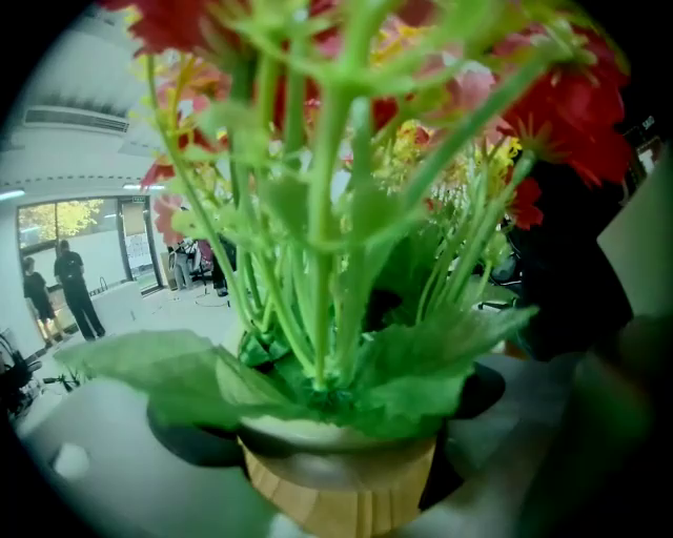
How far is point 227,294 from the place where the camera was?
102.35 inches

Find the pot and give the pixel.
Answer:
(338, 477)
